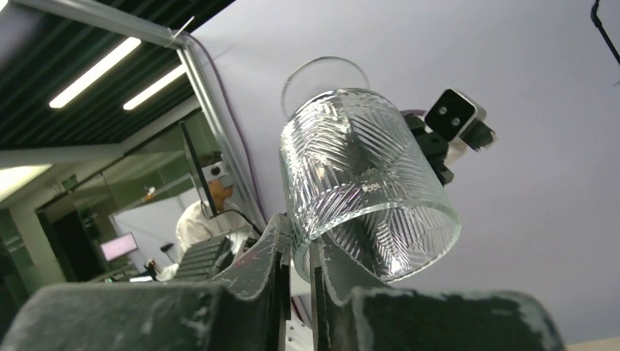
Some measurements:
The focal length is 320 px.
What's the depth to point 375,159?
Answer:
~0.13 m
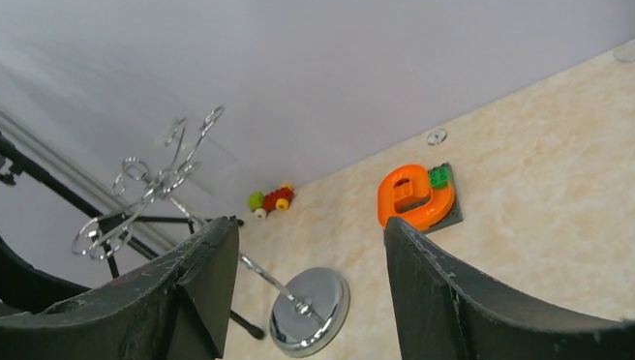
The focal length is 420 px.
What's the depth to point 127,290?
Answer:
~0.08 m
